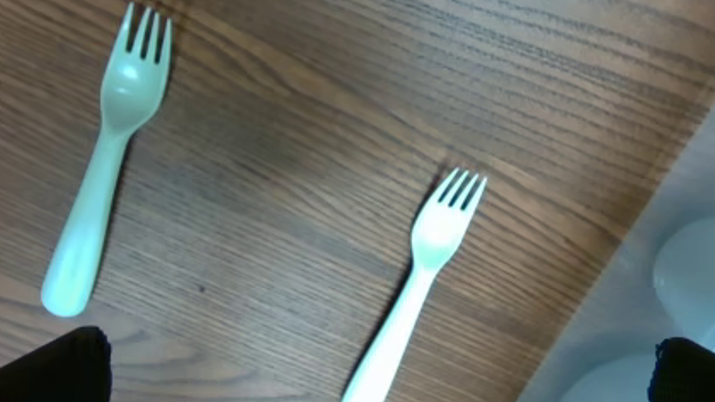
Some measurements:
- Give the horizontal offset in the image from the fingertips to the white handle near 74,263.
Options: 0.146 metres left | 0.146 metres right
- 0.146 metres left
- how far do the fingers have to go forward to get to the white handle near 74,263
Options: 0.140 metres | 0.081 metres | 0.240 metres | 0.047 metres
- 0.140 metres
